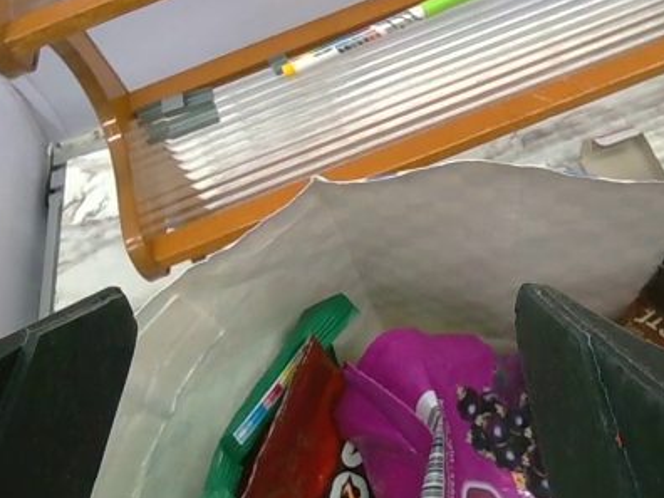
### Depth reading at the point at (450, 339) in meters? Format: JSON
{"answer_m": 0.30}

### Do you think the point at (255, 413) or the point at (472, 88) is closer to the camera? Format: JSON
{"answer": "point at (255, 413)"}

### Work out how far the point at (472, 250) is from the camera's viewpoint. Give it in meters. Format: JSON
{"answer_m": 0.30}

